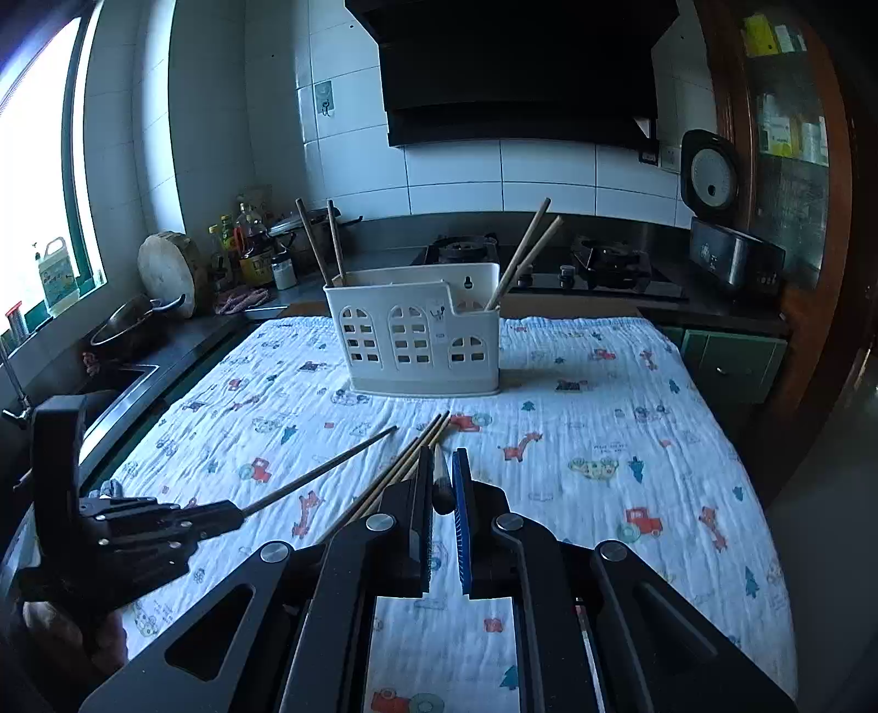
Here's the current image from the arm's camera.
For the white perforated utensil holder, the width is 19 centimeters.
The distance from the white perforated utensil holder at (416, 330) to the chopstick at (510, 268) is 12 centimeters.
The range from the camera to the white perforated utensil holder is 36 centimeters.
